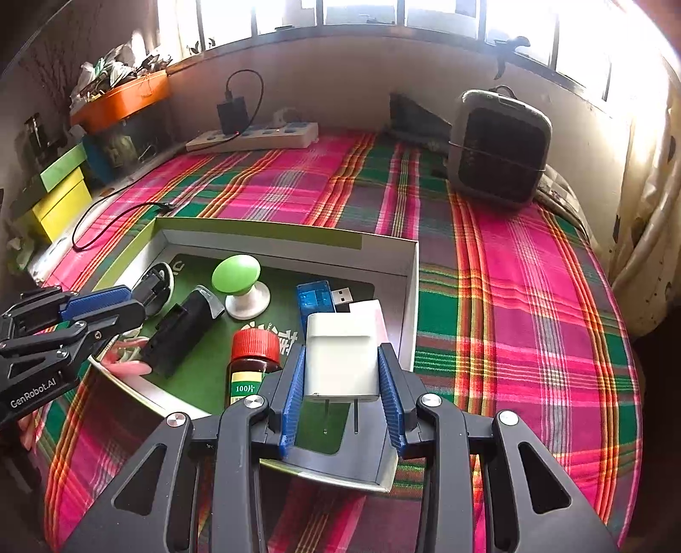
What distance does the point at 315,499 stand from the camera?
0.101 m

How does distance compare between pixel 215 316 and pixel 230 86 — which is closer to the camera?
pixel 215 316

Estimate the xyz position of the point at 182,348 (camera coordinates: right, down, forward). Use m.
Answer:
(-0.100, 0.040, 0.143)

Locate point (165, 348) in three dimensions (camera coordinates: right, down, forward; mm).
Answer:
(-108, 39, 134)

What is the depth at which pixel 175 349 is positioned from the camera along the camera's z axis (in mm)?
138

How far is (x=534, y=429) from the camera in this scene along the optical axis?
0.112 meters

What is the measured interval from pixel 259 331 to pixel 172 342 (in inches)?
2.47

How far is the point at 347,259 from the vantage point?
0.190 metres

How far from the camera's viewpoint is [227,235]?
20.1 centimetres

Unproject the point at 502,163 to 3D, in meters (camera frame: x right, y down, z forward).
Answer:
(0.180, -0.134, 0.224)

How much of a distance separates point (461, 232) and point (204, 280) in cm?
23.8

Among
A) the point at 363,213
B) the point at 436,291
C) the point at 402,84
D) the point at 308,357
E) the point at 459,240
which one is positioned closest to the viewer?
the point at 308,357

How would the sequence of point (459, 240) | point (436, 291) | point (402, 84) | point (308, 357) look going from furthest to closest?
point (402, 84), point (459, 240), point (436, 291), point (308, 357)

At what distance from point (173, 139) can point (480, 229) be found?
0.705 meters

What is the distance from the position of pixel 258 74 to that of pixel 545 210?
0.552m

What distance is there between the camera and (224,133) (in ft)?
1.282

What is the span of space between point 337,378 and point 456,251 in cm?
16.8

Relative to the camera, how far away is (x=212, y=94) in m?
0.409

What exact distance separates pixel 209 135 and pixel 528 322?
57.0 cm

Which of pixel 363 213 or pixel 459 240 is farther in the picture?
pixel 363 213

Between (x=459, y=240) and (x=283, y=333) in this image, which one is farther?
(x=459, y=240)

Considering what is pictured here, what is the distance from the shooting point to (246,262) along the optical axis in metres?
0.163

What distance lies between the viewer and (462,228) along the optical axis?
0.774 feet
